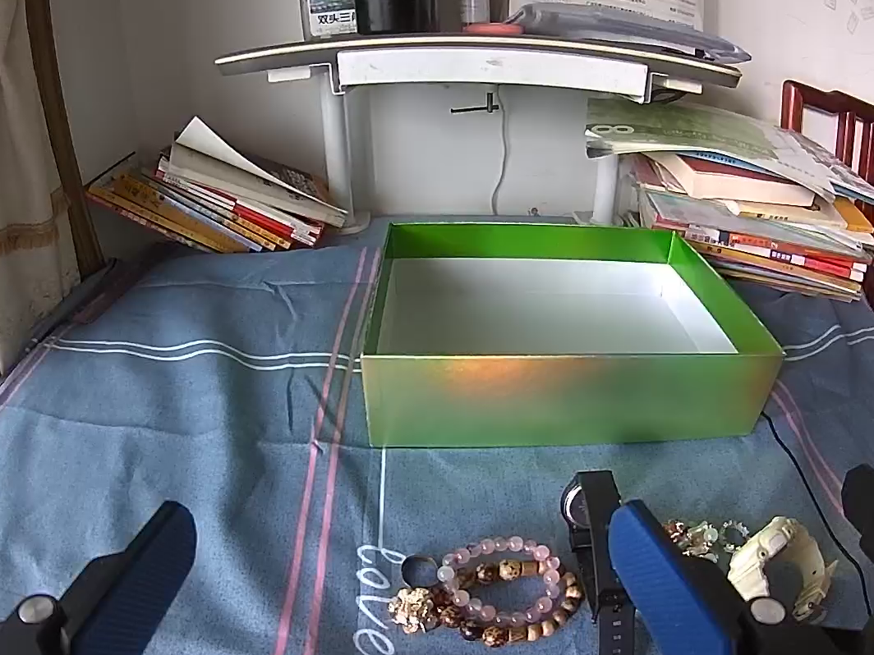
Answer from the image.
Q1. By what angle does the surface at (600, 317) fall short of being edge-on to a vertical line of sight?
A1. approx. 88 deg

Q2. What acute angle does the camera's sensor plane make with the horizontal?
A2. approx. 57 deg

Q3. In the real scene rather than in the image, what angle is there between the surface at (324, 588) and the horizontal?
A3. approx. 0 deg

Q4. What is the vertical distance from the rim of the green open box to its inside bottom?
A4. approx. 0.070m

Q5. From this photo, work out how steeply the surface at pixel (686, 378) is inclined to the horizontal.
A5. approx. 89 deg

